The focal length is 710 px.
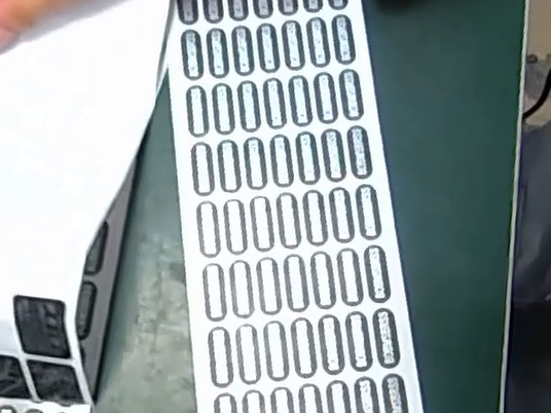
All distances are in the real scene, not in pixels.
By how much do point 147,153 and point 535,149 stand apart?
1.071 feet

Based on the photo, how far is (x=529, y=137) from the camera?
52.8 cm

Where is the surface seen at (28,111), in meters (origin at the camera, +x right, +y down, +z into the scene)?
(-0.105, -0.040, 0.308)

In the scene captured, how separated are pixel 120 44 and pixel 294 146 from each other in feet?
0.29

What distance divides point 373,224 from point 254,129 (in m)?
0.07

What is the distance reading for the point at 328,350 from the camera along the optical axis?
29.3 centimetres

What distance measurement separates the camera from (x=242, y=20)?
32.9 cm

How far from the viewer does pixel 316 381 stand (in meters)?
0.29

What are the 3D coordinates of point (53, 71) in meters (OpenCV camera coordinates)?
(-0.097, -0.059, 0.317)

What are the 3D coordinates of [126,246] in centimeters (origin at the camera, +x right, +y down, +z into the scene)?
(-6.3, 1.7, 30.6)

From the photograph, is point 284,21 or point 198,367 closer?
point 198,367

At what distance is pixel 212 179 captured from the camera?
0.31 metres

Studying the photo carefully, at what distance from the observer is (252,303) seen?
298 mm

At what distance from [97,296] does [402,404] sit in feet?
0.44

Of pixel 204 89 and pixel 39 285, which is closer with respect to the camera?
pixel 39 285

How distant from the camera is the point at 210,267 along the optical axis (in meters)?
0.30

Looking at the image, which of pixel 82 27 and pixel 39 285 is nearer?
pixel 39 285

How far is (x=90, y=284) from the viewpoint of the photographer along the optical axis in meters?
0.30

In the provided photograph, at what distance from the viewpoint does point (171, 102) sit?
31.9 cm

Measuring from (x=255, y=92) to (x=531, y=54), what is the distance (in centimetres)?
97.3

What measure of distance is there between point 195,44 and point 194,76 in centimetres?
1.6
